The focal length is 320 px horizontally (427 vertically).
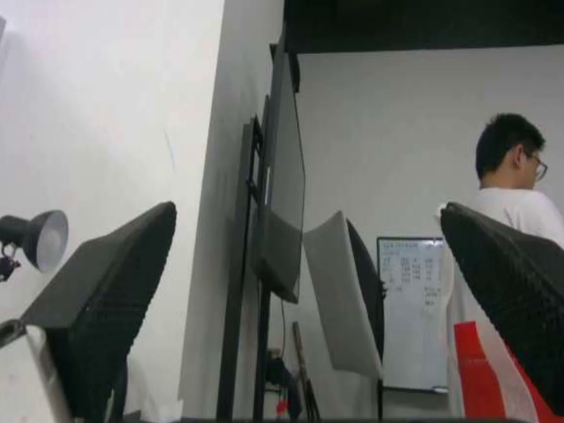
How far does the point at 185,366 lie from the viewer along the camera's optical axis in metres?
0.869

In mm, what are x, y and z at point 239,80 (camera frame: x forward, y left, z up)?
(1291, 173, 402)

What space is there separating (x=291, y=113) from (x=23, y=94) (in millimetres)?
967

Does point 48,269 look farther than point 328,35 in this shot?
No

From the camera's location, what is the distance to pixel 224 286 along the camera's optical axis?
1.174 m

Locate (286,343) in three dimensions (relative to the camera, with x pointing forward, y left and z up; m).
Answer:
(2.820, -0.042, -0.883)

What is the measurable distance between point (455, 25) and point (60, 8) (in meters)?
3.663

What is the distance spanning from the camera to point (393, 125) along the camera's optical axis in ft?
10.993

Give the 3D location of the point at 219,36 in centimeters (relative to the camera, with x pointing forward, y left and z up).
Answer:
(106.2, 21.1, 44.4)

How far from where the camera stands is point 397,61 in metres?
3.497

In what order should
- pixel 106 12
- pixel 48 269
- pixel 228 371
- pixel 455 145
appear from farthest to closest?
1. pixel 455 145
2. pixel 106 12
3. pixel 228 371
4. pixel 48 269

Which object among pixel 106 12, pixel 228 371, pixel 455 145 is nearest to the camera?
pixel 228 371

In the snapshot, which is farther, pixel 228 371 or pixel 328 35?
pixel 328 35

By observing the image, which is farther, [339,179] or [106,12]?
[339,179]

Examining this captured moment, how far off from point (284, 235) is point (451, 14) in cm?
340.7

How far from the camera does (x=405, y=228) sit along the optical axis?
3102 millimetres

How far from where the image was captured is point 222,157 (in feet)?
3.673

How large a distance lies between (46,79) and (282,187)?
906 mm

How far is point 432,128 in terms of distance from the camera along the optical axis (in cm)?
328.7

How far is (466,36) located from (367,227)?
1951 millimetres

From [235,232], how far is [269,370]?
1007mm

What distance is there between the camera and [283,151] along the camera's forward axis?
1.011 m

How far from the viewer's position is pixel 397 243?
2.580m
